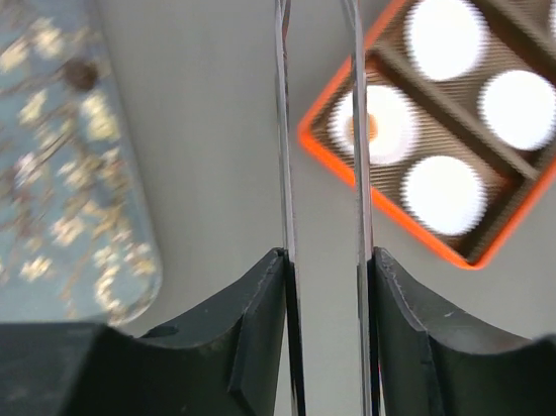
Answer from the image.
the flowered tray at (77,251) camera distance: 35.7 centimeters
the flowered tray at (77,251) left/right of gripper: Left
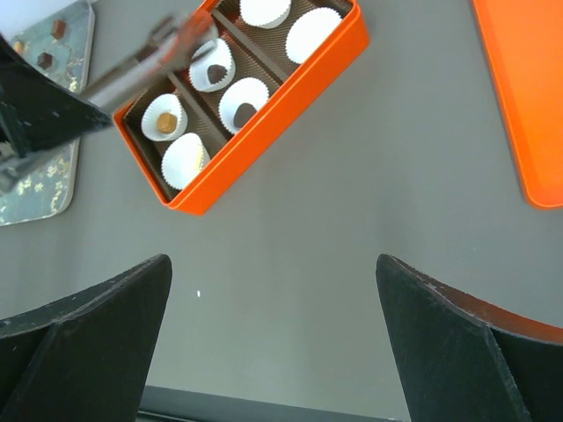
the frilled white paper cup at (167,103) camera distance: 50.0 centimeters
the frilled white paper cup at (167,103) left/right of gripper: Left
